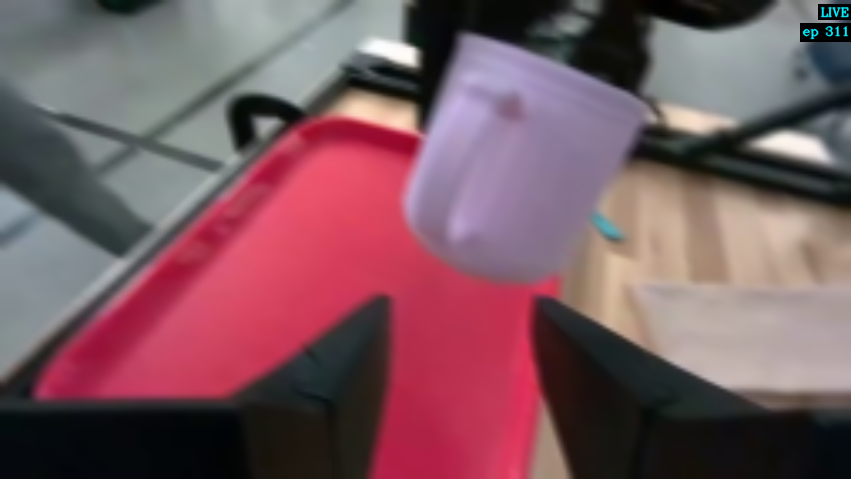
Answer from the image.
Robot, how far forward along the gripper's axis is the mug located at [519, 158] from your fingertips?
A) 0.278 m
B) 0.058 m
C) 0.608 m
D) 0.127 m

B) 0.058 m

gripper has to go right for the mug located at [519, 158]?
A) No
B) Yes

B) Yes

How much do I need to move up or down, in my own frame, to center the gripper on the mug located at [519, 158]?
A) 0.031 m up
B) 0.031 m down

A) 0.031 m up

